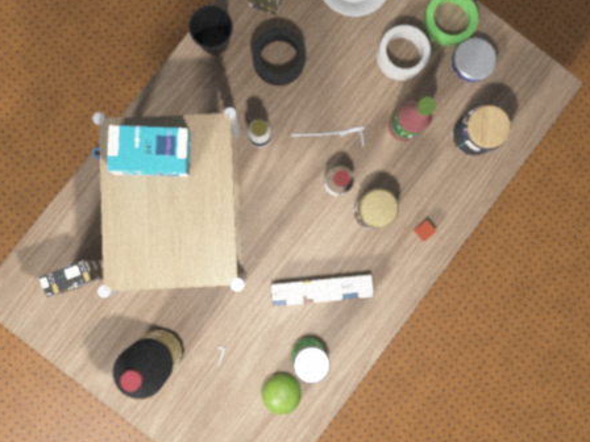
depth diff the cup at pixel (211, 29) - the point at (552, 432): -0.77 m
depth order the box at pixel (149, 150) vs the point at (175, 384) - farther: the point at (175, 384)
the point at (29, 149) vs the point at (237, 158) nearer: the point at (237, 158)
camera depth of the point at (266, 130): 1.34 m
